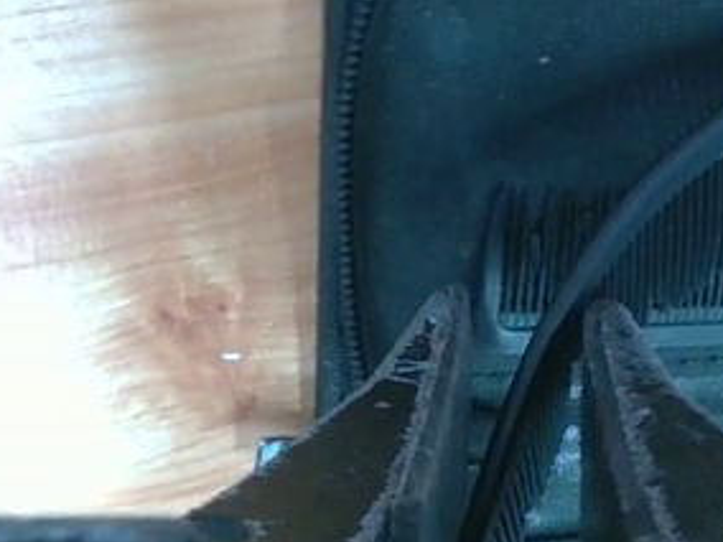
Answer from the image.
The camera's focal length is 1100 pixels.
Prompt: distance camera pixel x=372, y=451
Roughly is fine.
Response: 4 inches.

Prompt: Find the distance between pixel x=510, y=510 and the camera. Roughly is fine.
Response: 7 inches.

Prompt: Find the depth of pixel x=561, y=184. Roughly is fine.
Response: 7 inches.

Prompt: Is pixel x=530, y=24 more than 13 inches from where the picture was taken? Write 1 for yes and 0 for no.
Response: 0

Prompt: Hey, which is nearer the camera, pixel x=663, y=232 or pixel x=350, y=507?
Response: Pixel x=350, y=507.

